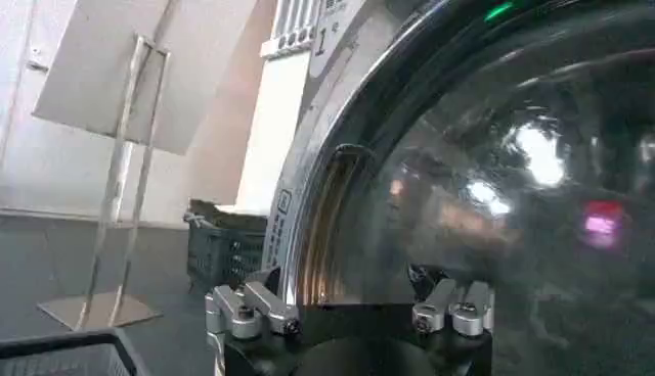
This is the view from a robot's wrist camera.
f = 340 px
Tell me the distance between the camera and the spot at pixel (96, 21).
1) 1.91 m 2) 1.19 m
2
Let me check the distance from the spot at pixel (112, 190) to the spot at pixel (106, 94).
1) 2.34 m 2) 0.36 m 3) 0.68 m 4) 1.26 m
2
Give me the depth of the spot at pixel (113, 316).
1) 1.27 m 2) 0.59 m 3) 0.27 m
1
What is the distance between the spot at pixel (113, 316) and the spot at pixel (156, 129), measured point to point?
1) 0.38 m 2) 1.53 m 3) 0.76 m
3
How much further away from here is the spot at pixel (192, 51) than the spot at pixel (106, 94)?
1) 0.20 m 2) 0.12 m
1
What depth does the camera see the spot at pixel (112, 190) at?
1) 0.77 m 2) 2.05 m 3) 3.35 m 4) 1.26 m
4
